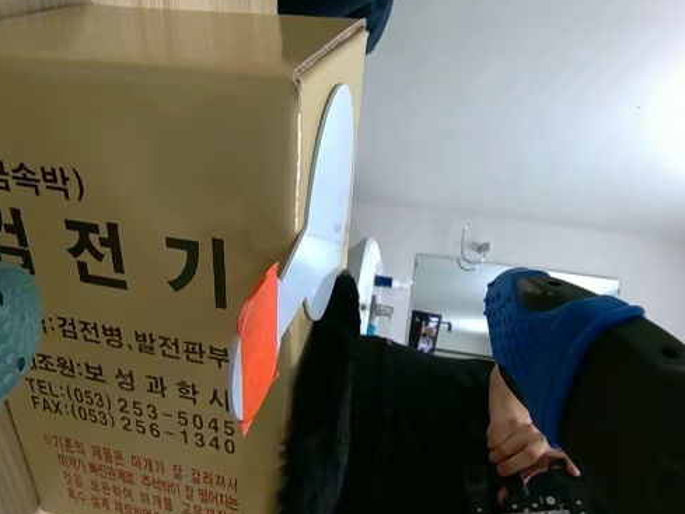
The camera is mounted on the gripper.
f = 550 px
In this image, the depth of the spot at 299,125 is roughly 117 millimetres.
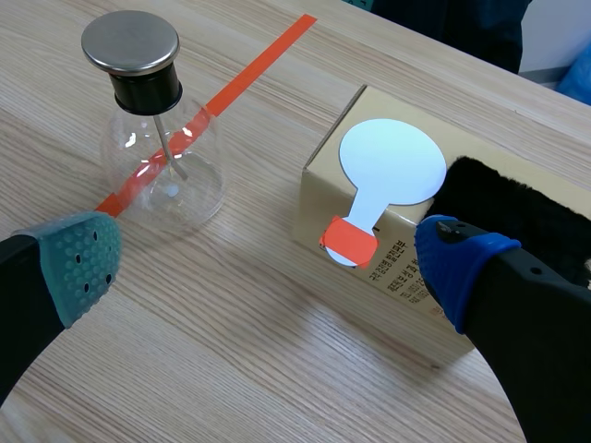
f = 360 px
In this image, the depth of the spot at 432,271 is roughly 102 millimetres.
